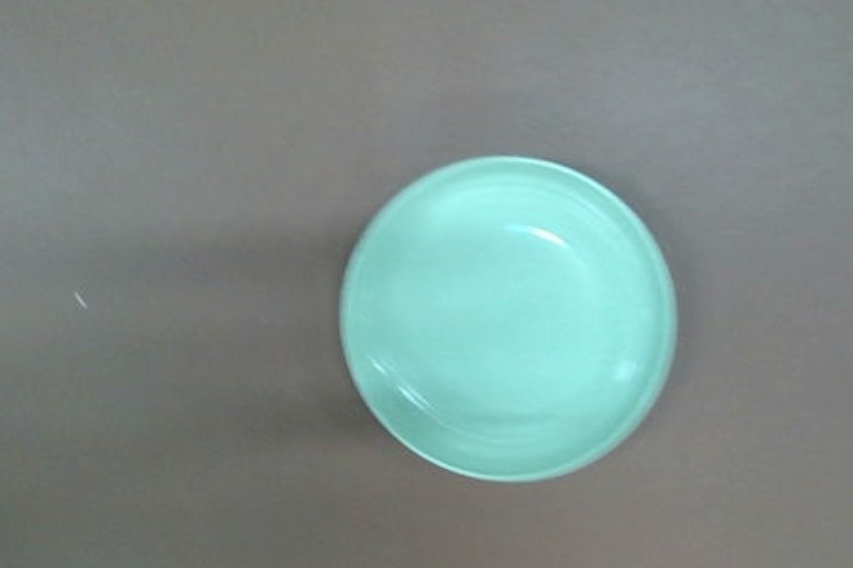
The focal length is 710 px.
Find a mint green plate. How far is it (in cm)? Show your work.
Pixel: (507, 321)
Edge pixels: (342, 319), (675, 319)
Apparent size = 675 − 342 = 333 px
Physical size ≈ 19.9 cm
Depth = focal length × physical size / apparent size = 710 × 19.9 / 333 = 42.4 cm
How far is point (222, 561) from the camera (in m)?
0.497
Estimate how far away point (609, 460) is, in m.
0.471
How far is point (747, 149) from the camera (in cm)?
41.8
